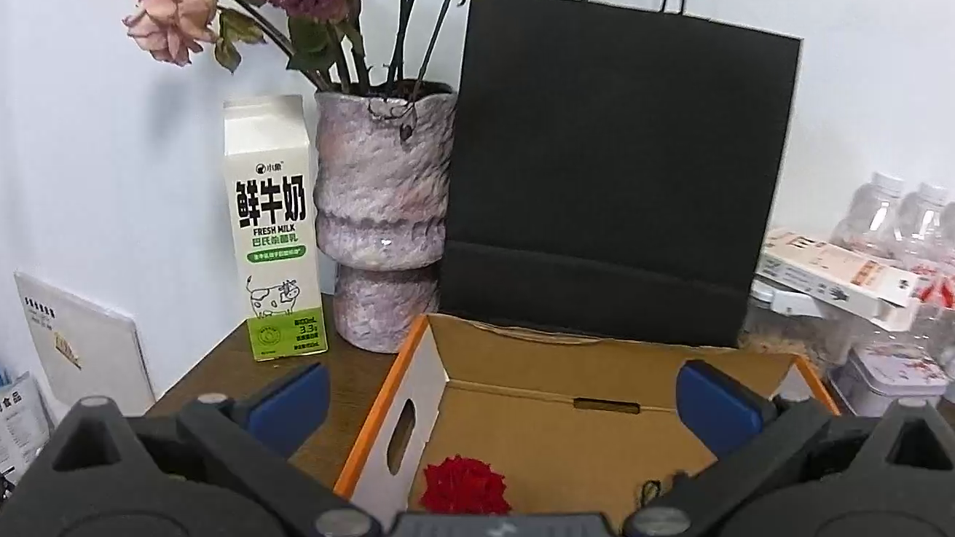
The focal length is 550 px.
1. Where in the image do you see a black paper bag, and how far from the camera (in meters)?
(617,175), 0.402 m
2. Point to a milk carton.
(272,226)
